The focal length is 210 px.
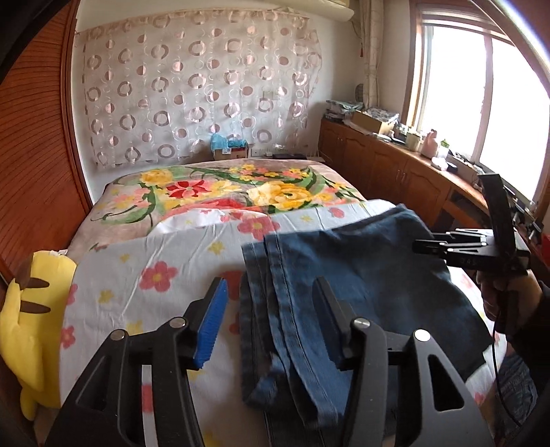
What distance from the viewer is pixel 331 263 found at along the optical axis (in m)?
0.250

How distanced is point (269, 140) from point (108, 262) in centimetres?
190.5

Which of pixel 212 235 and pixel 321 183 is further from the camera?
pixel 321 183

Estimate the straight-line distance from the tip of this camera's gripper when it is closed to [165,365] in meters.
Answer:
0.085

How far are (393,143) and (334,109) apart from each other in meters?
0.715

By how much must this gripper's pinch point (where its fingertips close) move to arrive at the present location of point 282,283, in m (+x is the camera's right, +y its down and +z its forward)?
(0.014, 0.020, 0.091)

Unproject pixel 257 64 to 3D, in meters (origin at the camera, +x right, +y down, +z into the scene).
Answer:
(-0.097, -1.447, 1.438)

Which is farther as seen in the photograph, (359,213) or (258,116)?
(258,116)

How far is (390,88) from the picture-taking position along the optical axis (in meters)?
1.409

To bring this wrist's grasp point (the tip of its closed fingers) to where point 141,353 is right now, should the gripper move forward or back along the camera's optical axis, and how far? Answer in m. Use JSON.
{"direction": "back", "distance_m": 0.069}

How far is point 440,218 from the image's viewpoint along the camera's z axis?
3.415 feet

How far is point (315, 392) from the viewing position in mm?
136

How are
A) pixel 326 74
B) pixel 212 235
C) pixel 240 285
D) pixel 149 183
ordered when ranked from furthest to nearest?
pixel 326 74 > pixel 149 183 > pixel 212 235 > pixel 240 285

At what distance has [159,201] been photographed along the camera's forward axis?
33.62 inches

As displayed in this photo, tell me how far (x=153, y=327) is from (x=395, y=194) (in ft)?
5.339

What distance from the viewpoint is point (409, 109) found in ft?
4.398

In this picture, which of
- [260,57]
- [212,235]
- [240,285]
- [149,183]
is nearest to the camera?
[240,285]

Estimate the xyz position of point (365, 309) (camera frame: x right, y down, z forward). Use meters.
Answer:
(0.108, 0.087, 0.211)

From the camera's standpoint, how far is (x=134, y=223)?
0.688m

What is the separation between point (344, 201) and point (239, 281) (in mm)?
908

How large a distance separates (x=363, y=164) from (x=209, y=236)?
165.1cm

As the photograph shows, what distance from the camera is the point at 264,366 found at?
6.48 inches

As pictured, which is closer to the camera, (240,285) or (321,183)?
(240,285)

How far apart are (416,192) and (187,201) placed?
140.2cm

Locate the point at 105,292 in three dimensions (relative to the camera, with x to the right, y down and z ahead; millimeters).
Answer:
(-219, 82, 214)

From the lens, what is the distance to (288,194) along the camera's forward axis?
1008 millimetres

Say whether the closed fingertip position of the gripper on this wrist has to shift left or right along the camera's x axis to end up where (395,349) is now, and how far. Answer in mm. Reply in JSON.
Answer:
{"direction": "right", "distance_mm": 47}
